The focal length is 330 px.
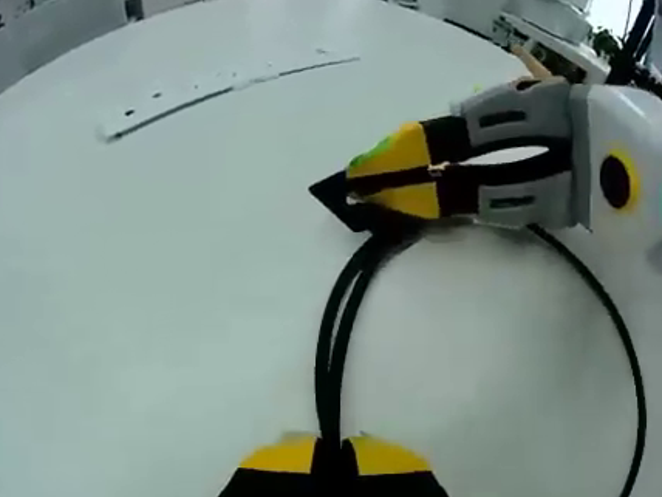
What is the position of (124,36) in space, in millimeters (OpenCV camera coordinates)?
(-392, -425, 439)

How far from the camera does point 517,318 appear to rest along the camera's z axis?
0.151 m

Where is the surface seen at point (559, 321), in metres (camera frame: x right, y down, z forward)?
(0.132, 0.038, 0.152)

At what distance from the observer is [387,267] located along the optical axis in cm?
16.3

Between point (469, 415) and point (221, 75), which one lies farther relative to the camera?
point (221, 75)

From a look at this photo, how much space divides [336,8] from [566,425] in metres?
0.711

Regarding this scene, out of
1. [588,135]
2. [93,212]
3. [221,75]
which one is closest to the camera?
[588,135]

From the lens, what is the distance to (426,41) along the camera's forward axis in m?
0.432

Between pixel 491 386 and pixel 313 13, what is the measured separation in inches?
24.24

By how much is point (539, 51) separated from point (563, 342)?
236.4 centimetres

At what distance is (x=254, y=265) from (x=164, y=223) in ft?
0.205

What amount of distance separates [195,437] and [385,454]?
0.076m

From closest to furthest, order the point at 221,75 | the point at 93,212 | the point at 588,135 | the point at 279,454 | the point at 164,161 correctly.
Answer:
the point at 279,454 < the point at 588,135 < the point at 93,212 < the point at 164,161 < the point at 221,75

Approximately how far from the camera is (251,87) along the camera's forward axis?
27.0 cm

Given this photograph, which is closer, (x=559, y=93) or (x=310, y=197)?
(x=559, y=93)

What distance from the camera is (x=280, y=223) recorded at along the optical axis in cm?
17.4

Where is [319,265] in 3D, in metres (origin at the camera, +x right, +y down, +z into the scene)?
(-0.006, 0.008, 0.160)

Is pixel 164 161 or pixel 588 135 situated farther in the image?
pixel 164 161

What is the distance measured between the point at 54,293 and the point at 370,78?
1.061 feet

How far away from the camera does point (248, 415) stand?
0.376 ft

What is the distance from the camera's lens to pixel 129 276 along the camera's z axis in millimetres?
147

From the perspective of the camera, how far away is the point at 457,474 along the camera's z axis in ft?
0.342

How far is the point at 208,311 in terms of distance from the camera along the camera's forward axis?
140 millimetres
